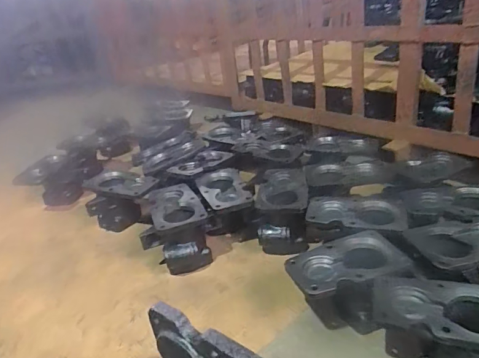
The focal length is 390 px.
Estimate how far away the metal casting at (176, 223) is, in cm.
90.4
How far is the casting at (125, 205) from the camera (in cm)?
103.3
